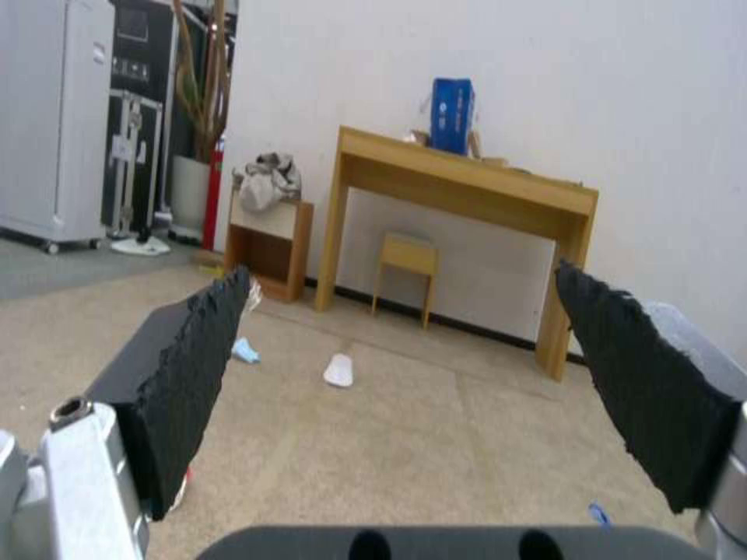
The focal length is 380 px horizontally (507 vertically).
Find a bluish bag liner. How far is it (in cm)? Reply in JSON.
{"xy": [452, 106], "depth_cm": 201.8}
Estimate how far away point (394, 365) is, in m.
1.663
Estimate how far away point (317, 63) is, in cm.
246.4
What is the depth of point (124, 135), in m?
2.440
